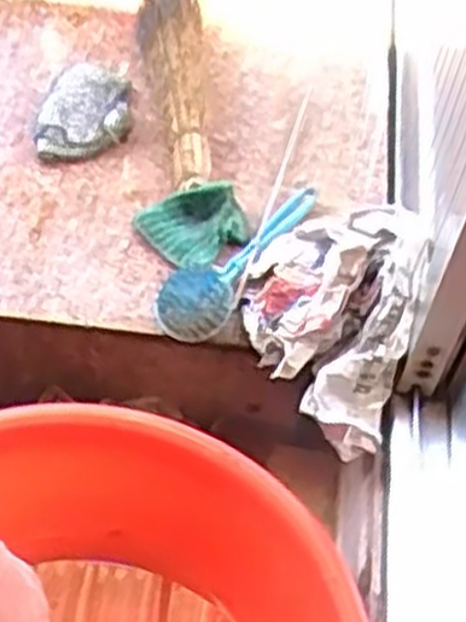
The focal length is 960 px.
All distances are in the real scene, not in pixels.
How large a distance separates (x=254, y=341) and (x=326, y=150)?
0.259m

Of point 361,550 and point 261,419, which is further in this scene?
point 261,419

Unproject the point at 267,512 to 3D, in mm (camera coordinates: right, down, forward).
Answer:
(23, 132, 624)

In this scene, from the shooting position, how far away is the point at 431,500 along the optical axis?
0.700 meters

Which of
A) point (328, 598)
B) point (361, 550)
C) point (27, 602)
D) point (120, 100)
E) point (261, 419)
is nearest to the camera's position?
point (27, 602)

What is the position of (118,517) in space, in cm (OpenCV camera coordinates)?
(-8.2, 14.8, 67.7)

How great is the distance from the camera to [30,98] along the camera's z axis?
0.898 m

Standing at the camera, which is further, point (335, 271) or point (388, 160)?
point (388, 160)

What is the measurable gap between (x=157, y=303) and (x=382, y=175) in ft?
0.815

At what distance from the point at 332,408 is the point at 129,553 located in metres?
0.182

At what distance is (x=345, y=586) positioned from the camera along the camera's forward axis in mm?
587

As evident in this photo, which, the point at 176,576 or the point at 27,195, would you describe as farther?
the point at 27,195

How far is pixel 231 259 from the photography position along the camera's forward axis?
30.13 inches

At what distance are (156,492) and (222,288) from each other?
0.545 feet

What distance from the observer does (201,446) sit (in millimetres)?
642

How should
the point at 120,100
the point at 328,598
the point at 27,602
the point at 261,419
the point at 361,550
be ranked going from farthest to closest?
1. the point at 120,100
2. the point at 261,419
3. the point at 361,550
4. the point at 328,598
5. the point at 27,602

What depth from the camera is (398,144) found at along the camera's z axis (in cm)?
89.5

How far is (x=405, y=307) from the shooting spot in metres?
0.689

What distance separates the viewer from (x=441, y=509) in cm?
70.2

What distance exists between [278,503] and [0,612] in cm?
25.5

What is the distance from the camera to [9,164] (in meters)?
0.838

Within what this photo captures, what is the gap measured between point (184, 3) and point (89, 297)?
1.075ft

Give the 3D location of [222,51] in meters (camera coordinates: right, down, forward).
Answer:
(-0.012, -0.245, 0.971)
